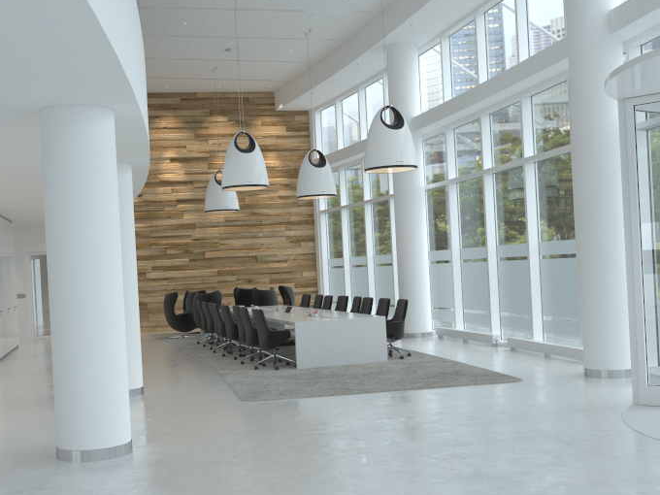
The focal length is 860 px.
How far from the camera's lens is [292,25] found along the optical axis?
1832 cm

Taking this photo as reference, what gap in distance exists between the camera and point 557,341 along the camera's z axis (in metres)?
13.9

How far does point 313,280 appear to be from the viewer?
25086 millimetres

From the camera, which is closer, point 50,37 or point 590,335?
point 50,37

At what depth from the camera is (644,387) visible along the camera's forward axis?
8.85m

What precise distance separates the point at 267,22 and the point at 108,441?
1236cm

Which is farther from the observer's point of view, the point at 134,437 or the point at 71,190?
the point at 134,437

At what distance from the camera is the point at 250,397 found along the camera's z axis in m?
10.6

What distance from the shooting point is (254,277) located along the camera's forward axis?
80.8 ft

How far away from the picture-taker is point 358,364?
1354cm

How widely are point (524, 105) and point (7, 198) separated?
9138 millimetres

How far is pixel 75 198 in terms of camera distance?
290 inches

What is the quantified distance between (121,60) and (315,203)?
18840mm

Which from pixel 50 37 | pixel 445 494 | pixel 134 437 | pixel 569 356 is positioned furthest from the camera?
pixel 569 356

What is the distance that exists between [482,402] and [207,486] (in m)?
4.14

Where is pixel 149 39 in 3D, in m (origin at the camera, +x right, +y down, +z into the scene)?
(-3.91, -4.51, 18.63)

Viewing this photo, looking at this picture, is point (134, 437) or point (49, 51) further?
point (134, 437)

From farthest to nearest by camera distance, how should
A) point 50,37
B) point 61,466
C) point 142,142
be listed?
point 142,142, point 61,466, point 50,37

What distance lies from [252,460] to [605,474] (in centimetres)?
276

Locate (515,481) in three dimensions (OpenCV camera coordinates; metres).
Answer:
(1.30, 1.65, 6.08)

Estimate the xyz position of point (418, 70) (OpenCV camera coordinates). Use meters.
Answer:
(1.93, -3.87, 19.08)

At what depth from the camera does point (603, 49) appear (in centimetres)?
1098

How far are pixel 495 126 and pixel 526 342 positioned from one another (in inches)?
161
